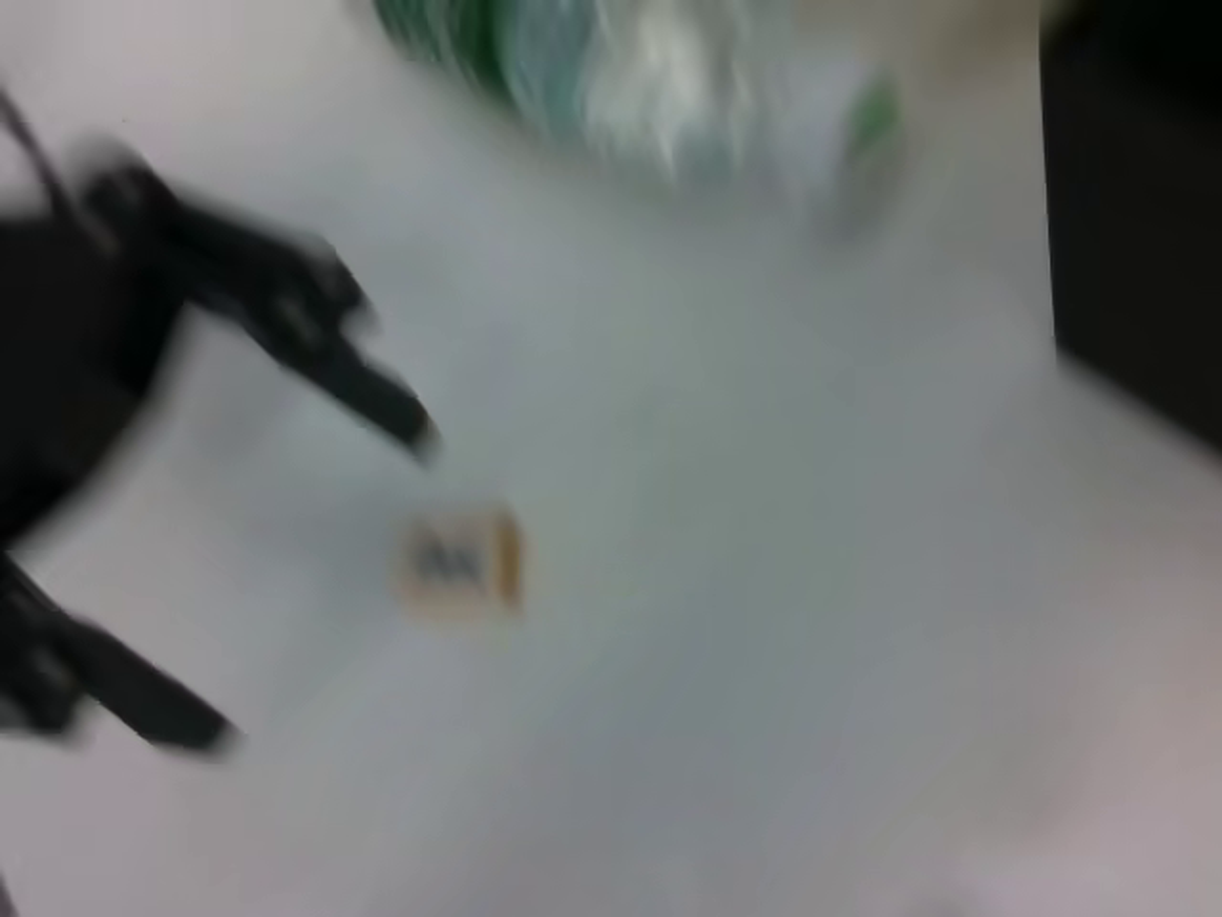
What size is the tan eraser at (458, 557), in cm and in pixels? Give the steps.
Actual size ≈ 3.0 cm
Opposite edges: (454, 509), (465, 616)
Apparent size = √((465 − 454)² + (616 − 509)²) = 108 px
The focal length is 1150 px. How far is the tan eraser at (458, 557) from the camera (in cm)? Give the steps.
Distance = focal length × actual size / apparent size = 1150 × 3.0 / 108 = 31.9 cm
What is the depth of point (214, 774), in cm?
32.1
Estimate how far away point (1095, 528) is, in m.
0.260
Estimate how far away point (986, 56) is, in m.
0.303
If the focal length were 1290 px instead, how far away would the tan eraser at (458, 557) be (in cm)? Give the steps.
Distance = focal length × actual size / apparent size = 1290 × 3.0 / 108 = 35.8 cm
